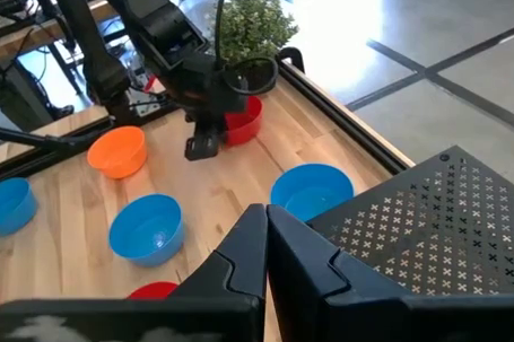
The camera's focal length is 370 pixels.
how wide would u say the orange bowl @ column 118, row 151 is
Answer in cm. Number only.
11.2

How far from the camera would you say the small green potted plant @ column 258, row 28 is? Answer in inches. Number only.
26.3

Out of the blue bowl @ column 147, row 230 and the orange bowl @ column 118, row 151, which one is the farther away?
orange bowl

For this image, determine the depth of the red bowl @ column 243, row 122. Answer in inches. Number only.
28.3

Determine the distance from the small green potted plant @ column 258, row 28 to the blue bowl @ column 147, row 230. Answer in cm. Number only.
40.6

